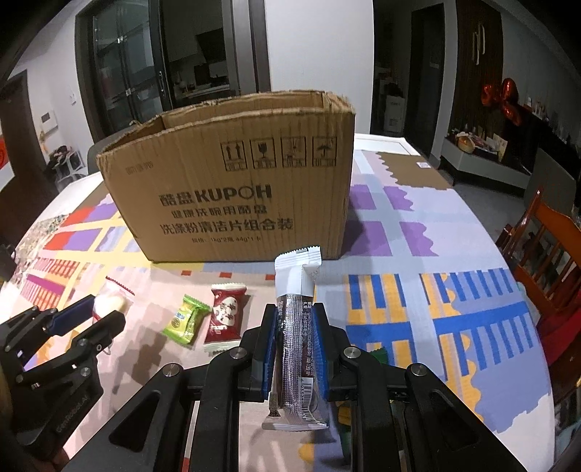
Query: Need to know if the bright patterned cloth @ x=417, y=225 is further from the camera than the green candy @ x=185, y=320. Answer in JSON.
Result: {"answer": true}
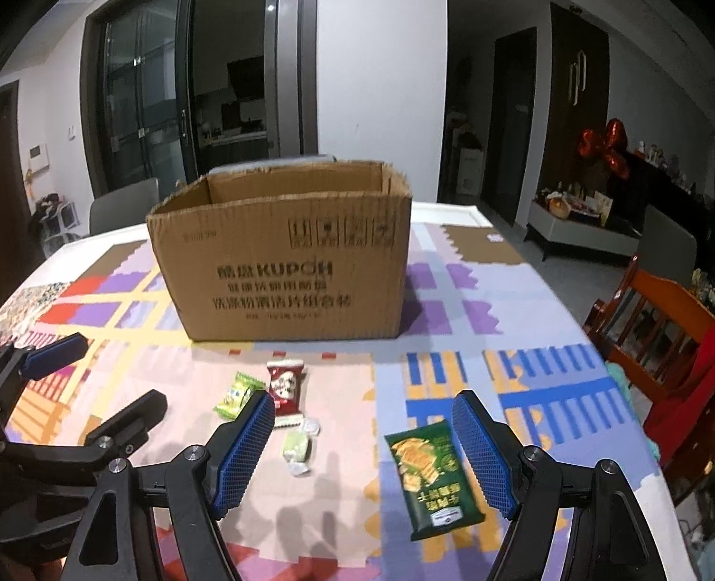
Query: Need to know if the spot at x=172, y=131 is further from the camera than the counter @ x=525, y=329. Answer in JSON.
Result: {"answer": true}
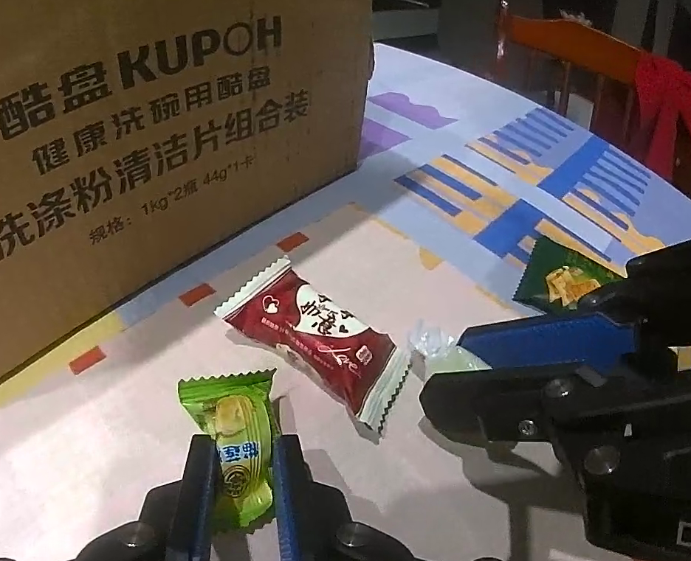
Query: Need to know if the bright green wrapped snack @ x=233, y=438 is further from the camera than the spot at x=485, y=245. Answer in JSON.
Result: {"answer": false}
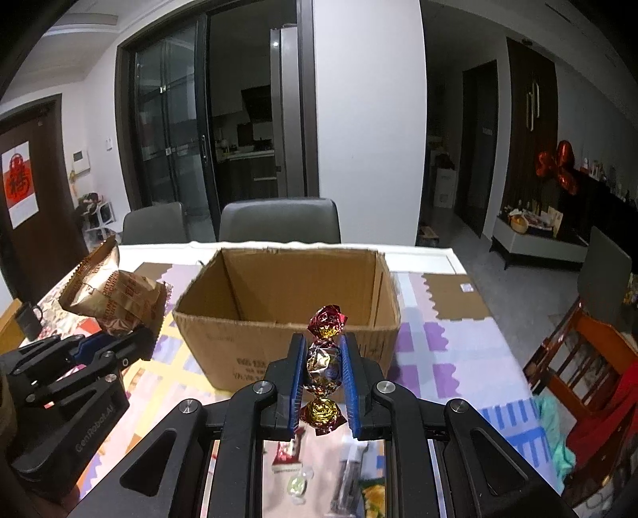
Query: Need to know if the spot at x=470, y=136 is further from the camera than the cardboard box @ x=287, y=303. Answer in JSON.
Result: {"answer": true}
